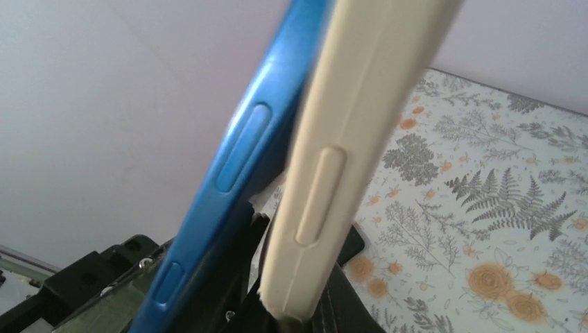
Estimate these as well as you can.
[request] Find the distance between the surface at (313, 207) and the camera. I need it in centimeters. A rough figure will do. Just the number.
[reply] 5
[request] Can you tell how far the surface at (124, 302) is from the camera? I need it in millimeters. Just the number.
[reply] 100
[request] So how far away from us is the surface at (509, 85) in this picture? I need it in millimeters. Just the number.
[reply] 514
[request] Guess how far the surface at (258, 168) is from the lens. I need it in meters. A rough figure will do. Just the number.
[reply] 0.06
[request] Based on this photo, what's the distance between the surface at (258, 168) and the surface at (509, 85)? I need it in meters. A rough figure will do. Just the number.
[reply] 0.61
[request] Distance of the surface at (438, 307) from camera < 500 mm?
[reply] Yes
